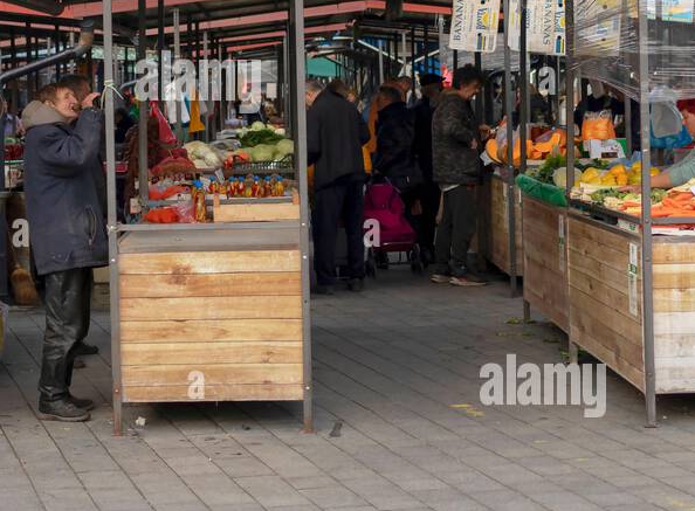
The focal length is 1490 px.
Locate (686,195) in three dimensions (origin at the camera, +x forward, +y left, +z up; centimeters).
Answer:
(858, -189, 34)

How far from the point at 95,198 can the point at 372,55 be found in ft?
67.1

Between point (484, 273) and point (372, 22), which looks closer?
point (484, 273)

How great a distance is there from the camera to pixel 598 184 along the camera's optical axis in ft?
33.3

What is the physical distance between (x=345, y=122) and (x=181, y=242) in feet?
17.4

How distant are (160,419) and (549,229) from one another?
348 centimetres

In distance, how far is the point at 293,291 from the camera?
26.6 ft

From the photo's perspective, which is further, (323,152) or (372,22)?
(372,22)

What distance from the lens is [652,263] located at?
26.8ft

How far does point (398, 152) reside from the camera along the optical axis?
15.3m

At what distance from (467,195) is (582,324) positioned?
4.64m

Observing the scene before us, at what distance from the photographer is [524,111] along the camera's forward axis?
1261 cm

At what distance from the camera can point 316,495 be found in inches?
272

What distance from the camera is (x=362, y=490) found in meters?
7.00

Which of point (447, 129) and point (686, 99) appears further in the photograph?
point (447, 129)

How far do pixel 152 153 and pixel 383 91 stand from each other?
3871 mm

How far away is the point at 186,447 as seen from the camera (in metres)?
7.90

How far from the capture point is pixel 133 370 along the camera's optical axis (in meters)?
8.13

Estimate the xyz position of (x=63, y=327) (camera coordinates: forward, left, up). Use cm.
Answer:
(846, 162, -42)

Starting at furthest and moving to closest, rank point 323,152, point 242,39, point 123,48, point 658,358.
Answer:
point 242,39
point 123,48
point 323,152
point 658,358

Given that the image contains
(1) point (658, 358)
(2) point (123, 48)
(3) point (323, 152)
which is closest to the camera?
(1) point (658, 358)

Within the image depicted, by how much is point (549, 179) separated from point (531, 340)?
4.71 ft

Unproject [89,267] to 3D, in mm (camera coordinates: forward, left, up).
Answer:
(8389, 1458, -71)
